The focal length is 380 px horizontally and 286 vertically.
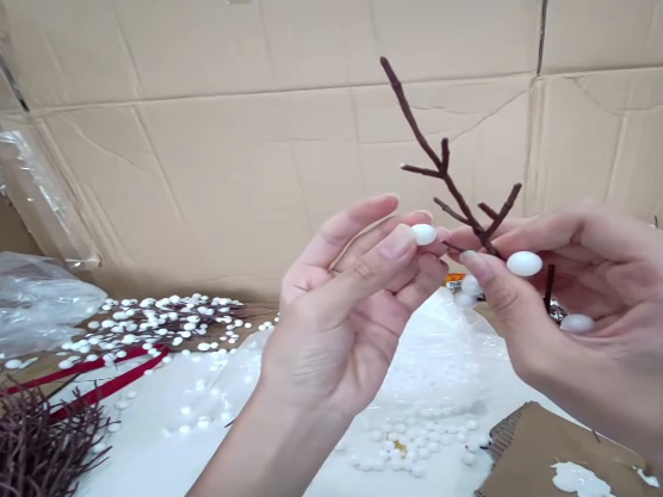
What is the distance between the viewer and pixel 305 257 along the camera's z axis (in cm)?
18.4

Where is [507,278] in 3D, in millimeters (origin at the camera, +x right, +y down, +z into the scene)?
(59, 13, 121)

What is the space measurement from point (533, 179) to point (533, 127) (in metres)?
0.097

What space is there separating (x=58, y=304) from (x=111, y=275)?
0.157 metres

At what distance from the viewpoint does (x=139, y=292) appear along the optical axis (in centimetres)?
79.6

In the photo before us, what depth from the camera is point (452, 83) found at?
1.729ft

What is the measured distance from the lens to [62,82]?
60.9 cm

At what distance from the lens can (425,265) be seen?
154 mm

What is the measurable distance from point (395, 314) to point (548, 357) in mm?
81

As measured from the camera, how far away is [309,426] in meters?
0.156

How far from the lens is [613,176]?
1.776 feet

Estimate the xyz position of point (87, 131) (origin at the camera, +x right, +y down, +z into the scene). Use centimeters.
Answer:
(-34.3, -21.9, 63.7)

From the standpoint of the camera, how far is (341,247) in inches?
7.03

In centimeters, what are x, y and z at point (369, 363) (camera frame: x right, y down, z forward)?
(1.7, 6.7, 16.2)

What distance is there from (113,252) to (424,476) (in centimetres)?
67.8

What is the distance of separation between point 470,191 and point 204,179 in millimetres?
416

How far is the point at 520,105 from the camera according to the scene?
20.33 inches
